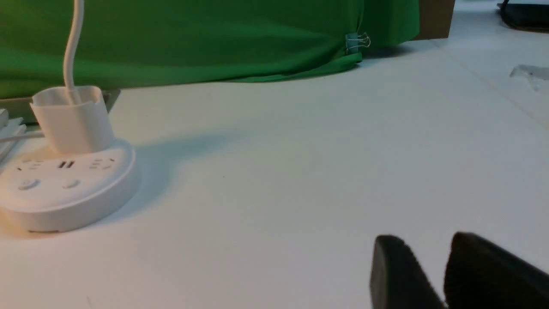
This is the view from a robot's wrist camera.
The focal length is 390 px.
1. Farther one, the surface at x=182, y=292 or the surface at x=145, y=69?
surface at x=145, y=69
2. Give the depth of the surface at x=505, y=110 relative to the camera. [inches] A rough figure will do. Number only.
20
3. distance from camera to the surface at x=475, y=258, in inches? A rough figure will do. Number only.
4
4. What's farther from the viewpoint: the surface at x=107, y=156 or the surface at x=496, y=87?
surface at x=496, y=87
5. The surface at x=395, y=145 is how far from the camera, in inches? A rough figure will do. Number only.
18
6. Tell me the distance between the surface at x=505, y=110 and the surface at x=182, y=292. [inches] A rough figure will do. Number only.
18
